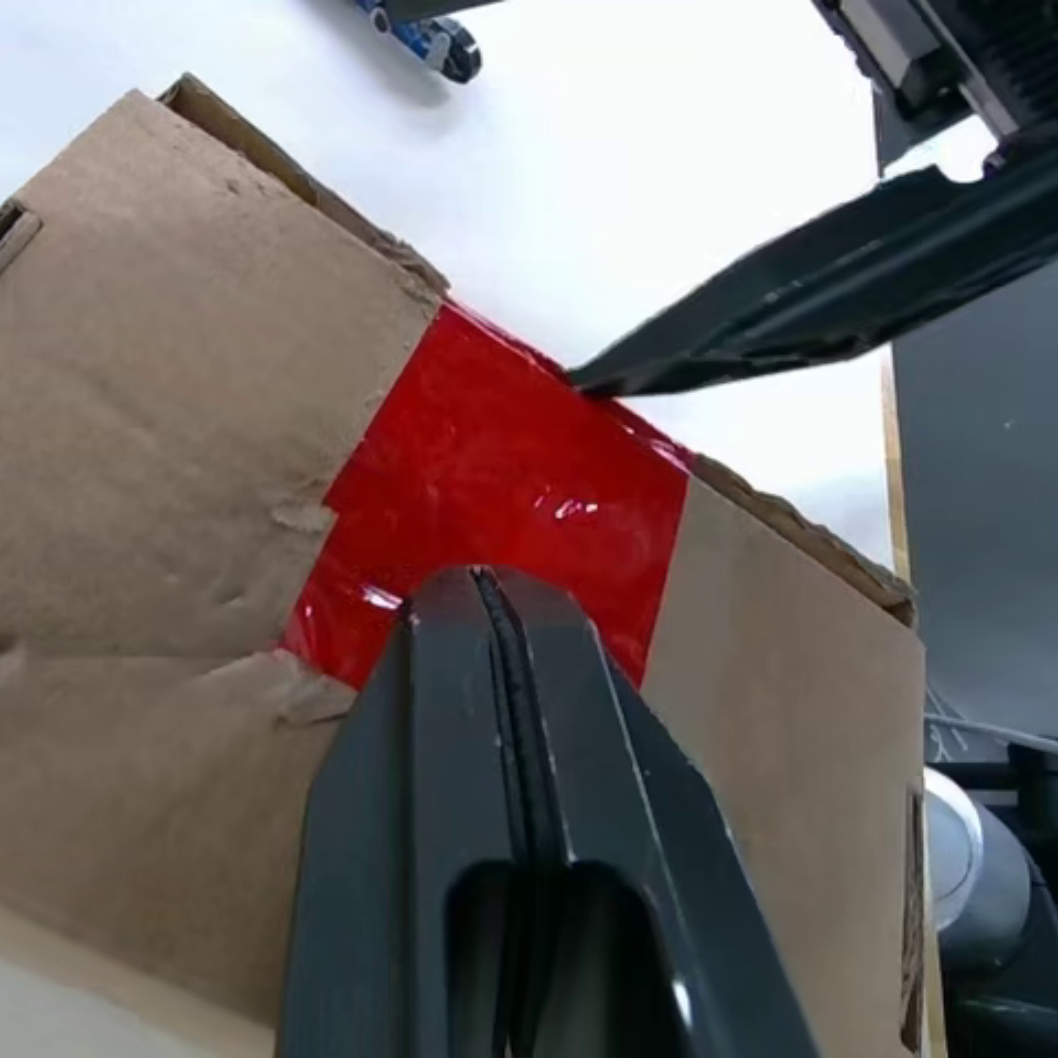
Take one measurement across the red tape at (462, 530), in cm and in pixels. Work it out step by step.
Physical size ~ 4.8 cm
Edges: (343, 463), (650, 636)
Apparent size = sqrt((650 - 343)**2 + (636 - 463)**2) = 352 px
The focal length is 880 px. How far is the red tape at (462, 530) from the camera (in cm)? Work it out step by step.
Distance from the camera = focal length * physical size / apparent size = 880 * 4.8 / 352 = 12.0 cm
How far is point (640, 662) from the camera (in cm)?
11.6
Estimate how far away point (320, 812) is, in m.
0.063
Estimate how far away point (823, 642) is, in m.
0.135
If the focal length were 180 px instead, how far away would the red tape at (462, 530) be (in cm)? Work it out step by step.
Distance from the camera = focal length * physical size / apparent size = 180 * 4.8 / 352 = 2.5 cm
